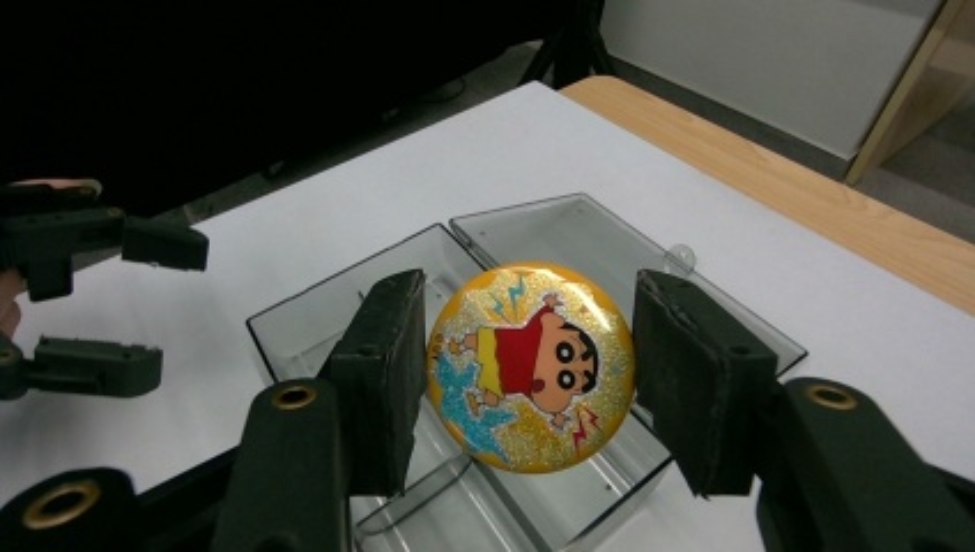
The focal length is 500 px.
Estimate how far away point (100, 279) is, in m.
0.349
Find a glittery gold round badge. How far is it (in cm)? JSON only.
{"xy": [530, 350], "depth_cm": 8.6}
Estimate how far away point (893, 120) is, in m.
1.167
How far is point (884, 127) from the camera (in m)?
1.174
